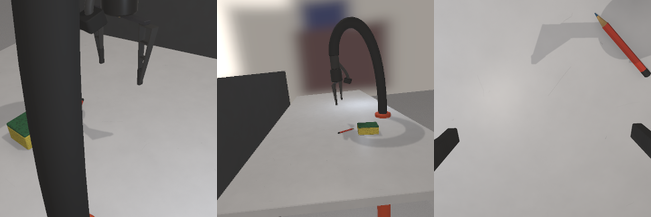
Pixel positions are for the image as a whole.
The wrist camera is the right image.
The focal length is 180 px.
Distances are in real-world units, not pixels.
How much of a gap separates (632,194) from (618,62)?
0.678 ft

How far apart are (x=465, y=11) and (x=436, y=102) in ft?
0.397

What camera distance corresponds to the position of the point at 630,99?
232 mm

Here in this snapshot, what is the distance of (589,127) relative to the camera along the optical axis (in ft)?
0.807

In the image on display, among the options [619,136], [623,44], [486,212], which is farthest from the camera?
[486,212]

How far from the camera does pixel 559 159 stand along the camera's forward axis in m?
0.263

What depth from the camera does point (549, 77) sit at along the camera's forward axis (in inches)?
8.91

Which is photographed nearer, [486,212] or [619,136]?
[619,136]

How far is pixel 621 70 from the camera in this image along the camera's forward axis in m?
0.220

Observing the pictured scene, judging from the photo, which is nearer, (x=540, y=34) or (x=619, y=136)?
(x=540, y=34)

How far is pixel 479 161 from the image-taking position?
0.269m

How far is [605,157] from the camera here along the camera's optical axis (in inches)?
10.25

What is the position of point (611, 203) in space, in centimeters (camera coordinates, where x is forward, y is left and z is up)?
(28.6, -11.1, -15.1)

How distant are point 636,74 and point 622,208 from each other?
0.216 metres

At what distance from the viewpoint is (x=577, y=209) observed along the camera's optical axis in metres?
0.293

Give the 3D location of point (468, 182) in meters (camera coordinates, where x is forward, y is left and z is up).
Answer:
(0.282, 0.116, -0.115)

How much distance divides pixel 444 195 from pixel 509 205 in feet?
0.345
